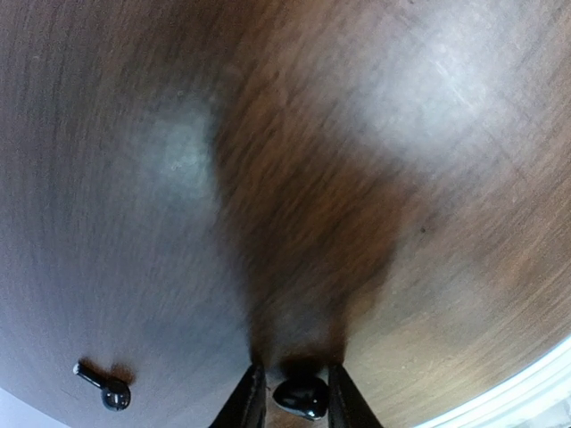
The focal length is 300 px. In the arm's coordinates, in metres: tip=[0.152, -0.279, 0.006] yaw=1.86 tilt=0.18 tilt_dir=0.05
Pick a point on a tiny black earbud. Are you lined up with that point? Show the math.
Tiny black earbud: pixel (116, 392)
Where the gripper would land: (296, 378)
Gap right in the image ≈ -0.083 m
Gap up in the image ≈ -0.032 m
Image right, in the arm's axes = (cos(yaw), sin(yaw)) = (cos(1.86), sin(1.86)) = (-0.285, 0.958)
Image up, in the arm's axes = (-sin(yaw), cos(yaw)) = (-0.958, -0.285)
Move = gap right × image right + gap up × image up = -0.083 × (-0.285, 0.958) + (-0.032) × (-0.958, -0.285) = (0.054, -0.070) m
Target = tip + move = (0.152, -0.279) + (0.054, -0.070) = (0.206, -0.349) m
Length of the move = √(0.054² + (-0.070)²) = 0.088 m
Lined up (within 0.02 m)? 0.088 ≥ 0.02, so no
